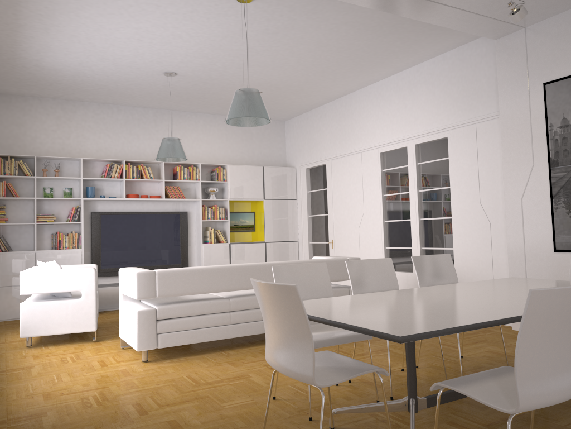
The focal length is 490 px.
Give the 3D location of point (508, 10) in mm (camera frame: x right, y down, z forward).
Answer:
(2252, -1945, 4985)

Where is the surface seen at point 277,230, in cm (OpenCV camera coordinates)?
(-16, 51, 966)

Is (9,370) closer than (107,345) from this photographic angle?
Yes

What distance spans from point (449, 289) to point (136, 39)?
4524 millimetres

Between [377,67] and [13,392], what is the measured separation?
5855 mm

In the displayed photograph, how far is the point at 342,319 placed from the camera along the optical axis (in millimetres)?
2455

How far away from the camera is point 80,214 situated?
8038mm

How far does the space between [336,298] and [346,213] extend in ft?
17.4

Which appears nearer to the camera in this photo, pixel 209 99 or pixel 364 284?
pixel 364 284

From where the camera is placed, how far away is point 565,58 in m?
5.03

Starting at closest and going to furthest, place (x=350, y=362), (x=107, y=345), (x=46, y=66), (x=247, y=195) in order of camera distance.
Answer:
(x=350, y=362) < (x=107, y=345) < (x=46, y=66) < (x=247, y=195)

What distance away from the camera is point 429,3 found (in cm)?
476

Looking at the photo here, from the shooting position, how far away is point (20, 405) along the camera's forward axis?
3.52 m

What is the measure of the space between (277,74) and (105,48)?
2.41 metres

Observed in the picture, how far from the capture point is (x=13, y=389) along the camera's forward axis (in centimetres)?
390

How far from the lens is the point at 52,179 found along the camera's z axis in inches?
310

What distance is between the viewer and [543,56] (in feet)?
17.2

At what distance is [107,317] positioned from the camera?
24.1ft

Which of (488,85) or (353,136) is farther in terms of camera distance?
(353,136)

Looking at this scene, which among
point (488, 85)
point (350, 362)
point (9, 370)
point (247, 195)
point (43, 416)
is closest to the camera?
point (350, 362)

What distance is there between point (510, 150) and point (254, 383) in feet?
12.6

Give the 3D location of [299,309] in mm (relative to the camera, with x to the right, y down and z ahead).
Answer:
(63, 485, 2274)

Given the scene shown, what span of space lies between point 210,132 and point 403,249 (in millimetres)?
4382
